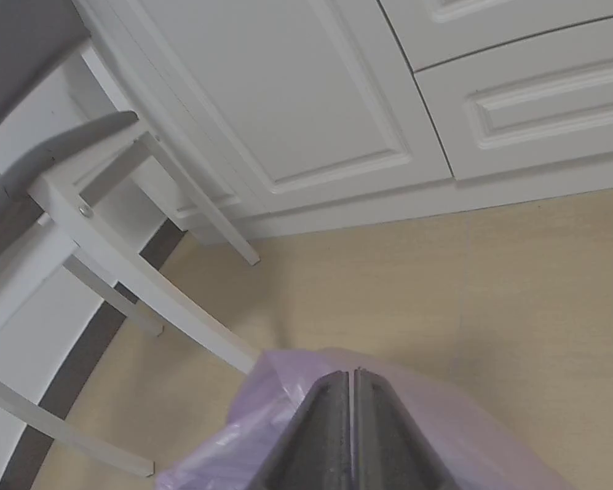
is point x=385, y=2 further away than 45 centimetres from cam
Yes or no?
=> No.
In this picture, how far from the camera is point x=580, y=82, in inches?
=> 10.2 inches.
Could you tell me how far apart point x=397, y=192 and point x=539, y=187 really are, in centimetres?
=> 23.4 centimetres.
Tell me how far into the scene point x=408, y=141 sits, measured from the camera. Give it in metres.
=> 0.431 metres.
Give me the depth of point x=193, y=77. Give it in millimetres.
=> 486 millimetres.
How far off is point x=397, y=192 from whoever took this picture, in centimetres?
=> 52.9 centimetres.
